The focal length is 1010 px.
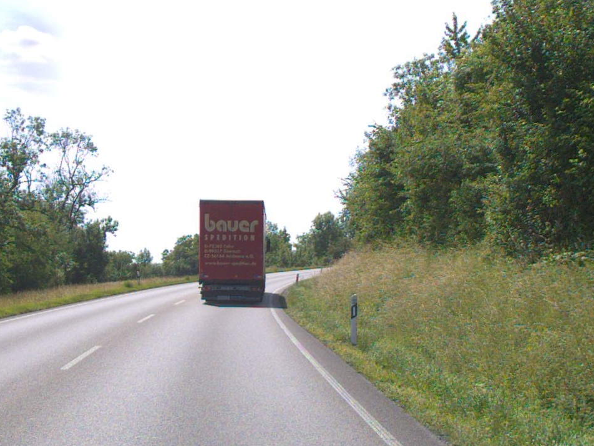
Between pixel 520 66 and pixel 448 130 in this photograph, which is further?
pixel 448 130

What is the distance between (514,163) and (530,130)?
11.5ft

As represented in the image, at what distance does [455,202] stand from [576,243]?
1147 cm

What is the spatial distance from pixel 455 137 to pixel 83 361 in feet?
61.2

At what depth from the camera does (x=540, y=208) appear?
20.9 metres

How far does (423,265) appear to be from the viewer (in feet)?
88.7

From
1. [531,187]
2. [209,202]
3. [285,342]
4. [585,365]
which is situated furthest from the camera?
[209,202]

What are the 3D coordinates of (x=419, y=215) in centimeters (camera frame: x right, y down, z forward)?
(430, -25, 3608)

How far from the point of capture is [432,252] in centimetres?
3082

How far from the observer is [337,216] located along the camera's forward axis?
6979 cm

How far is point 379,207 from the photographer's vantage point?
1844 inches

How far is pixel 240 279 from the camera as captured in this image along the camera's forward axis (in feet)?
128

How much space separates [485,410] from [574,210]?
353 inches

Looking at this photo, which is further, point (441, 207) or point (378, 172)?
point (378, 172)

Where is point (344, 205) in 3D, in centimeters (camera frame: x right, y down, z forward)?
(310, -106, 6633)

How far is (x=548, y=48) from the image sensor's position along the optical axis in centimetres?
1892

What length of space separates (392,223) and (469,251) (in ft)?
61.6

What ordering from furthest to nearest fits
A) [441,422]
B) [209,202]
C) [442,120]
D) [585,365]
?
[209,202]
[442,120]
[585,365]
[441,422]

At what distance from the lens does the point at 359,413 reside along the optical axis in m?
10.8

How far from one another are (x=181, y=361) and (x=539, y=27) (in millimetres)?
8901

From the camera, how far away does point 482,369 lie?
14.7 meters

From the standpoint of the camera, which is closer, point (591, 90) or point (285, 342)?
point (591, 90)

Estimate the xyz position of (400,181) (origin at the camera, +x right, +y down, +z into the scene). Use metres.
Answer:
(3.82, -1.46, 38.11)
